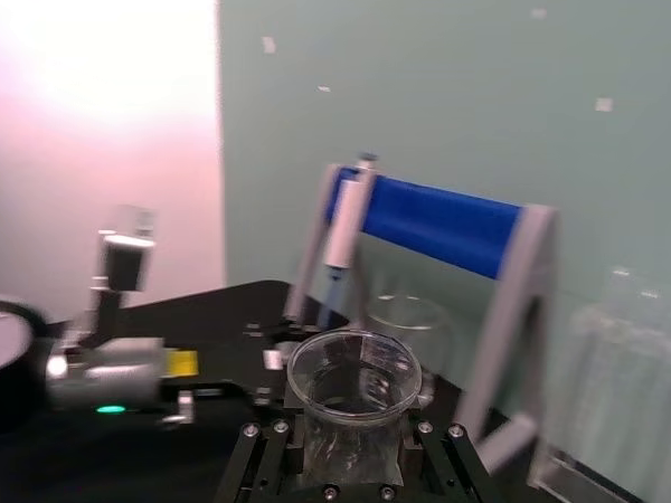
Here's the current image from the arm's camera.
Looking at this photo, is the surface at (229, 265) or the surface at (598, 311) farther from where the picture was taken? surface at (229, 265)
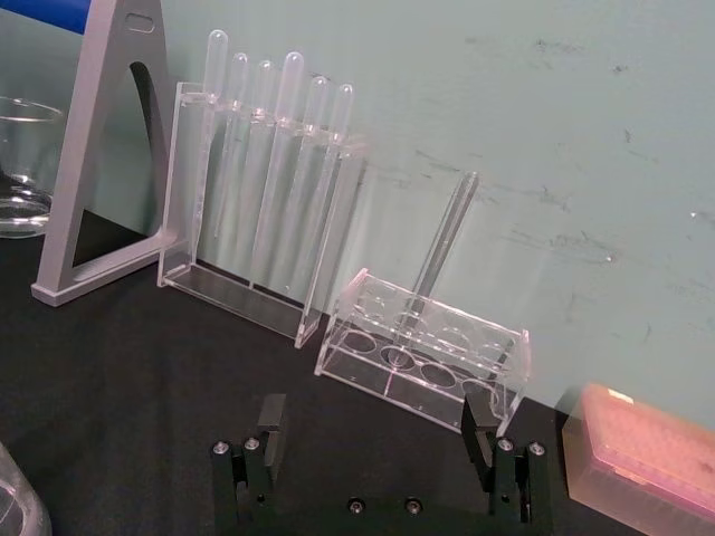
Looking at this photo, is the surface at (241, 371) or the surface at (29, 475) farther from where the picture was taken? surface at (241, 371)
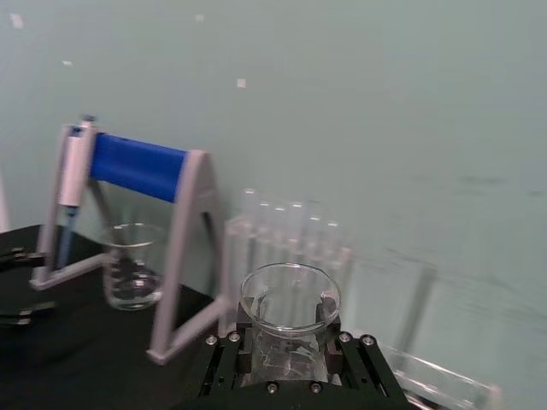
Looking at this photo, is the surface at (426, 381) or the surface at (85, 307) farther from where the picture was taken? surface at (85, 307)
